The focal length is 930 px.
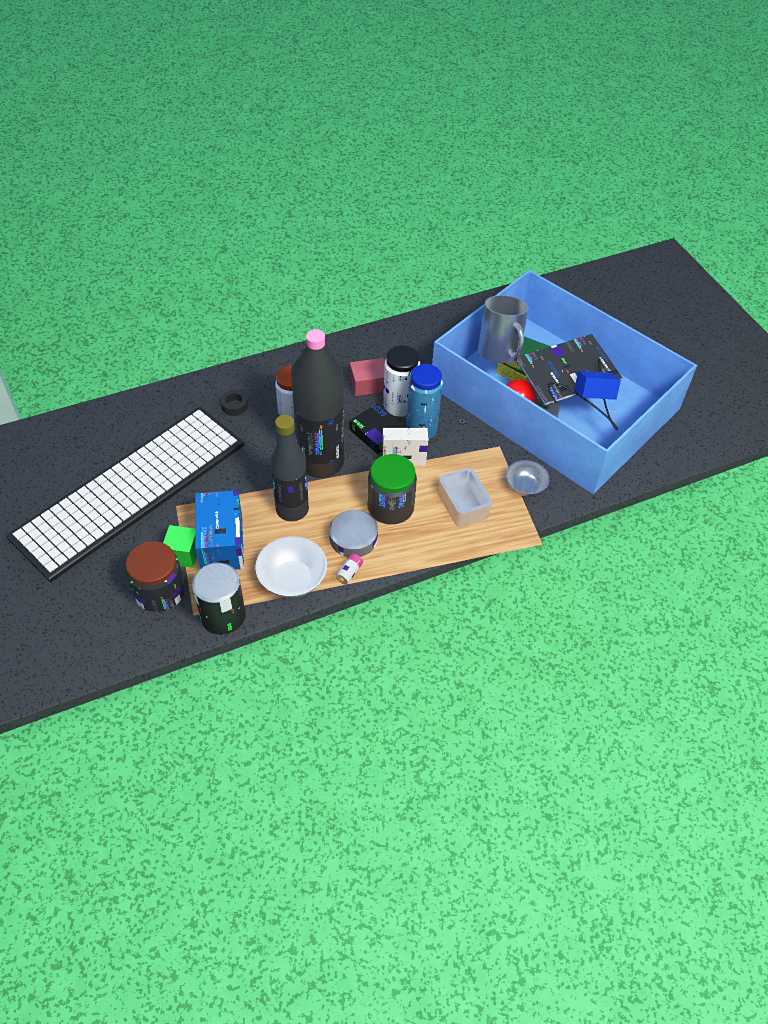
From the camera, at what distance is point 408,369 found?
172.7 cm

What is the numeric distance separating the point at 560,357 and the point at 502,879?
114.4 centimetres

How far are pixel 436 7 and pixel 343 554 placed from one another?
3833 millimetres

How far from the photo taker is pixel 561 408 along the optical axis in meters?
1.851

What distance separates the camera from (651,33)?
4401 mm

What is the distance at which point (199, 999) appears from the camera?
1.905 metres

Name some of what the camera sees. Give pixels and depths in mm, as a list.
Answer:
- block (182,544): 1576 mm
- tray (464,497): 1710 mm

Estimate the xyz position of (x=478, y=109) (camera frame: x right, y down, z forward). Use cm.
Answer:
(40.1, -170.9, 396.1)

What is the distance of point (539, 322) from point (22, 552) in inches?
44.53

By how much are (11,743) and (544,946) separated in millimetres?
1305

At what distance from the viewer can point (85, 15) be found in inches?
171.75

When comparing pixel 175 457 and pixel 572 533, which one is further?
pixel 572 533

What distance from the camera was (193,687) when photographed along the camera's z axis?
7.617 ft

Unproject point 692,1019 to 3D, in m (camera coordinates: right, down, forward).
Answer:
(0.630, 1.037, 1.907)

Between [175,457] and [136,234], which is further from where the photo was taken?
[136,234]

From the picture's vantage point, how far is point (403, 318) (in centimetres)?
200.2

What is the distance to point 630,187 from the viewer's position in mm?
3650

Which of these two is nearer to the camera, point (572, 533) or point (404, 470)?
point (404, 470)
